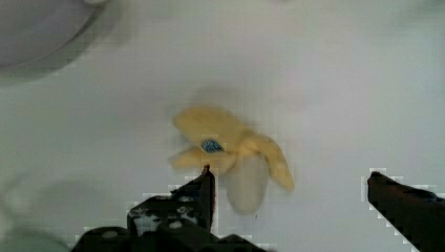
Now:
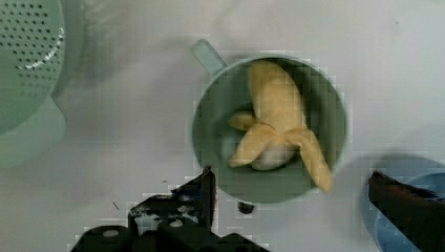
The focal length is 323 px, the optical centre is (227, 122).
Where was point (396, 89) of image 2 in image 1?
out of view
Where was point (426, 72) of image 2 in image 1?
out of view
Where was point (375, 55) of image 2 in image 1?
out of view
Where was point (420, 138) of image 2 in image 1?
out of view
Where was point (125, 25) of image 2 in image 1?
out of view
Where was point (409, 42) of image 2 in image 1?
out of view
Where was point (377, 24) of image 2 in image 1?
out of view
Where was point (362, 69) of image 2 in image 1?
out of view
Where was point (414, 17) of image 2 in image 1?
out of view
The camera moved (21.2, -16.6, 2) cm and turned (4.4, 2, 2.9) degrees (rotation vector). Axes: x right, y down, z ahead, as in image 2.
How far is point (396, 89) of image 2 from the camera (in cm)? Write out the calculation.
Same point in image 1: out of view, so can't triangulate
Depth by eye ≈ 33.8 cm
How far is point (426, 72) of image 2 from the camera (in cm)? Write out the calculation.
Same point in image 1: out of view, so can't triangulate
Depth by eye ≈ 34.1 cm
